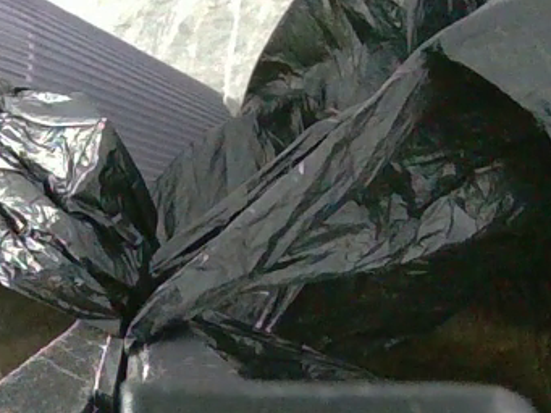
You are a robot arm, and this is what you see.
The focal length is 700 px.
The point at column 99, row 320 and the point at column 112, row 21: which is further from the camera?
Of the point at column 99, row 320 and the point at column 112, row 21, the one farther from the camera is the point at column 112, row 21.
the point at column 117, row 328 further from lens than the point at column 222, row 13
No
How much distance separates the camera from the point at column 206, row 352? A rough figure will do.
The estimated depth of the point at column 206, row 352 from the camera is 0.10 meters.
